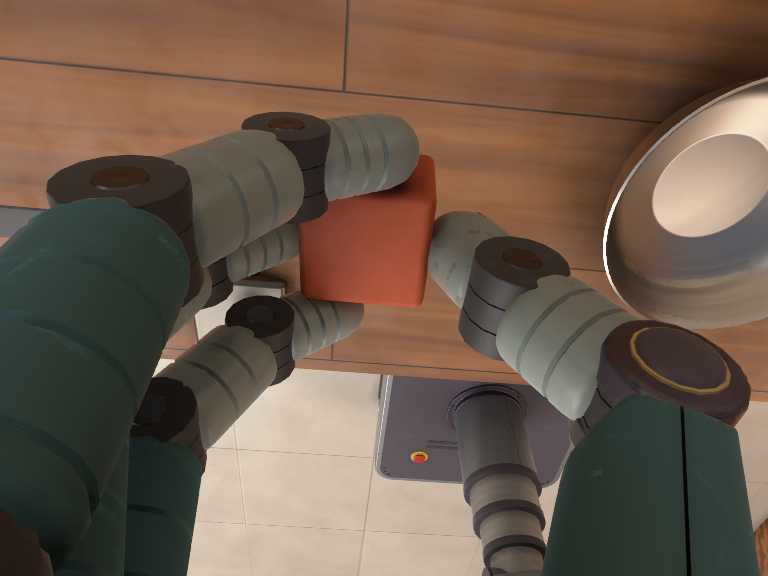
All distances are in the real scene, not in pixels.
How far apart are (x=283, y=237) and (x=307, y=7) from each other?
19.1 centimetres

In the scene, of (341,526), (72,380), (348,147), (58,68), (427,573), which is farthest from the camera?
(427,573)

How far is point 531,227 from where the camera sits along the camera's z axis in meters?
0.391

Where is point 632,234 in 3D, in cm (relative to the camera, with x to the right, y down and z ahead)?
(18.3, -3.9, 37.7)

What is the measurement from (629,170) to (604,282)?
131mm

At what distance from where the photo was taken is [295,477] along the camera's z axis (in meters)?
1.959

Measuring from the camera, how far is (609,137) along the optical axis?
0.350m

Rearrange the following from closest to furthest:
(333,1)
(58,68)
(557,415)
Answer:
(333,1)
(58,68)
(557,415)

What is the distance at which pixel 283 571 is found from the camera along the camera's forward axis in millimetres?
2384

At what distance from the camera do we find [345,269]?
19.4 cm

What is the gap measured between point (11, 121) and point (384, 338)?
0.317 meters

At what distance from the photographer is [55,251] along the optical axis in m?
0.084

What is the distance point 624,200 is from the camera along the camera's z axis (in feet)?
1.180

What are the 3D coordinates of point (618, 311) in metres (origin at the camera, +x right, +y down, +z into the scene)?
(0.068, 0.007, 0.149)

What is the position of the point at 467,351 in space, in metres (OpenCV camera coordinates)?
(0.076, 0.058, 0.465)

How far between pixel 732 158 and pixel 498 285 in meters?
0.294

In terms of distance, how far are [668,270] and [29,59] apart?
46.6cm

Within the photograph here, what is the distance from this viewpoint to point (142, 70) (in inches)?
12.88

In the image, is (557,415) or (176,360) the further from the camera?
(557,415)

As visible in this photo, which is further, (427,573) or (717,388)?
(427,573)

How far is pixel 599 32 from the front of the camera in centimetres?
31.2

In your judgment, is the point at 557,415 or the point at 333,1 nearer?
the point at 333,1

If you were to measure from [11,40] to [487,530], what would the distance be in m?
1.055
